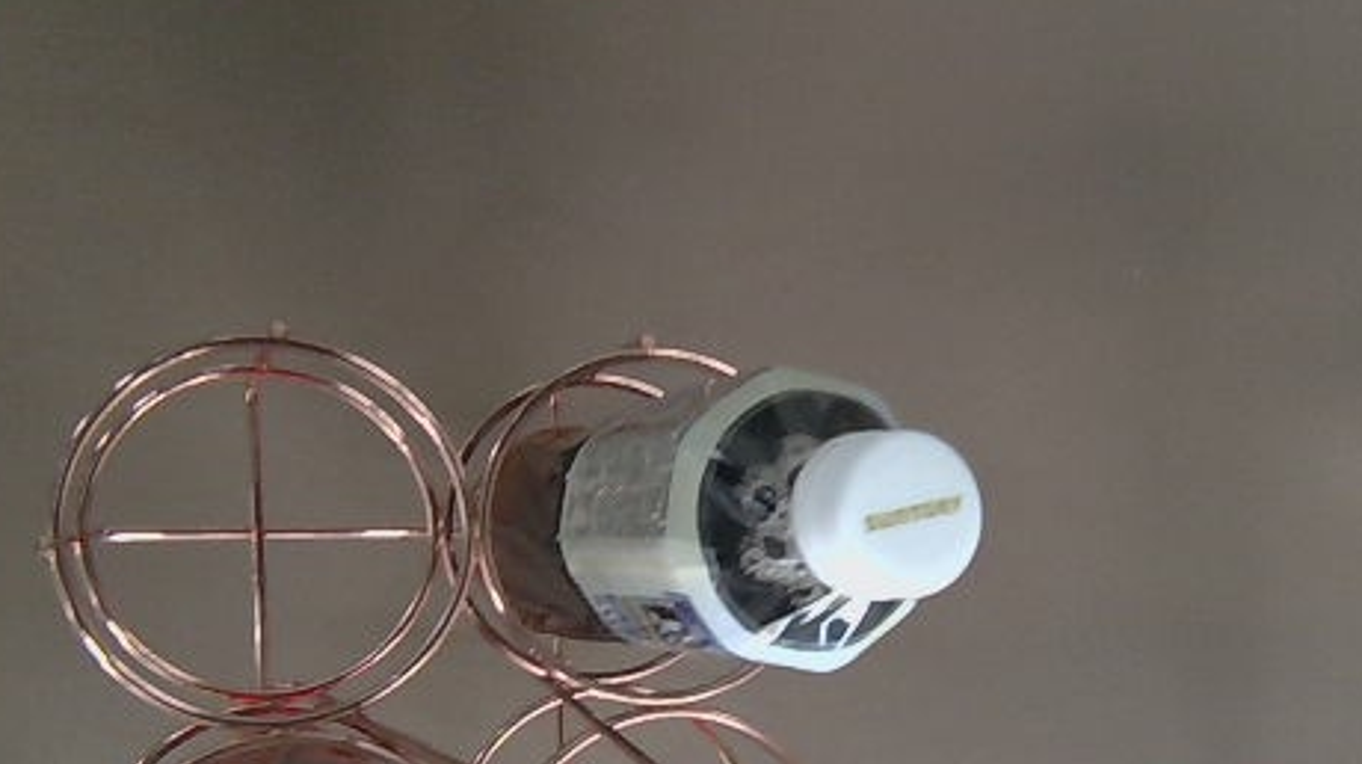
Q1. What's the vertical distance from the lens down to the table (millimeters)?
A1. 511 millimetres

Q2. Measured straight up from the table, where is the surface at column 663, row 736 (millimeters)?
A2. 0 millimetres

